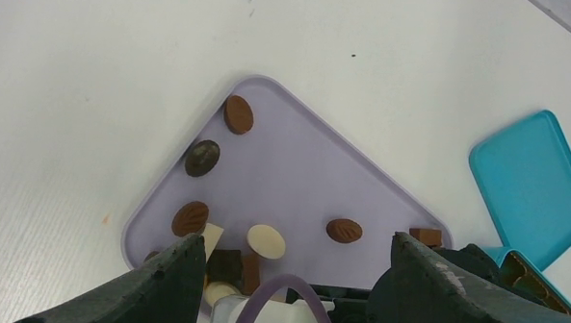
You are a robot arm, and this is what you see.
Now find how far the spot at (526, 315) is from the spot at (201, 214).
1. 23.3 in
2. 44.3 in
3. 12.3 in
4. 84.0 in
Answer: 3. 12.3 in
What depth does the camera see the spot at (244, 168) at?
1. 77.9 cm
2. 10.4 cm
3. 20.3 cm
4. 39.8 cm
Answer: 4. 39.8 cm
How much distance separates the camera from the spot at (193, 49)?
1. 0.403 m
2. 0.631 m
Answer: 1. 0.403 m
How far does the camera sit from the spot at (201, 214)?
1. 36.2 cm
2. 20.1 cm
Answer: 1. 36.2 cm
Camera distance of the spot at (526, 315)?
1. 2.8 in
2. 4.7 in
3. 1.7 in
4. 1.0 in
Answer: 1. 2.8 in
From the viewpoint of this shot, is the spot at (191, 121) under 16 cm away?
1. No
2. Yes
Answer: 1. No
